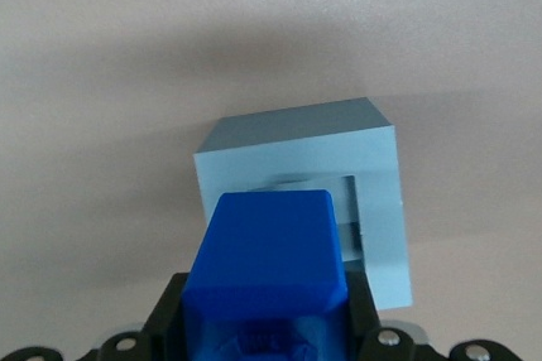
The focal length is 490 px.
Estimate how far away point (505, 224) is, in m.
0.301
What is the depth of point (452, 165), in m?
0.293
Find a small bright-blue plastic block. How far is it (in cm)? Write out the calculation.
Location: (265, 293)
Opposite edges: (185, 306), (345, 304)
Apparent size = sqrt((345 - 185)^2 + (306 - 304)^2) = 160 px
Real size ≈ 4.1 cm
Distance = focal length * real size / apparent size = 490 * 4.1 / 160 = 12.6 cm
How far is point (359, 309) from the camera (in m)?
0.120
